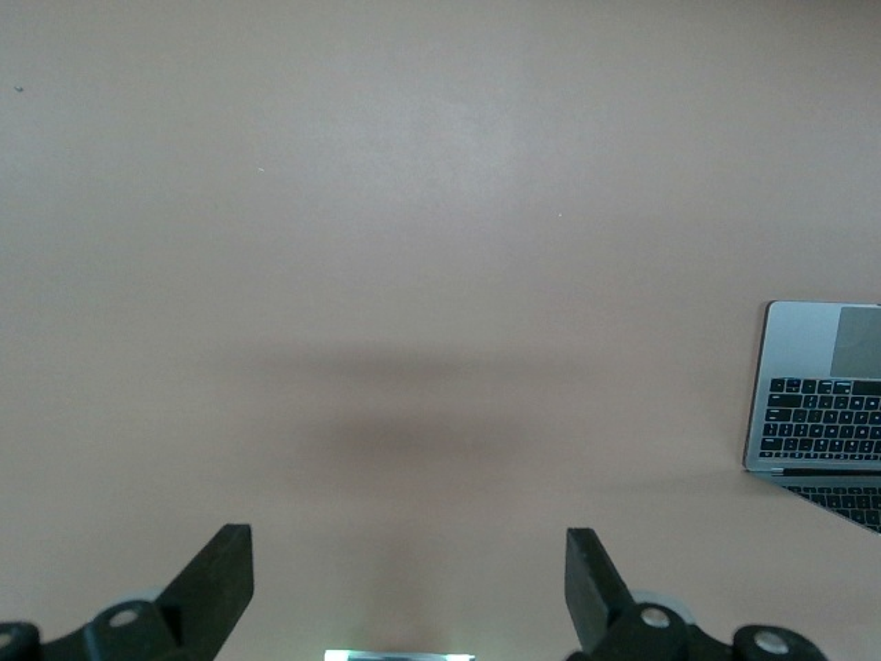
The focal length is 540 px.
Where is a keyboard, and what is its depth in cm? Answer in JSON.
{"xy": [818, 419], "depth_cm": 63.5}
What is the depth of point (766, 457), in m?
0.644
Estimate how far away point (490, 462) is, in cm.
64.1
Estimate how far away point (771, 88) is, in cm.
57.0
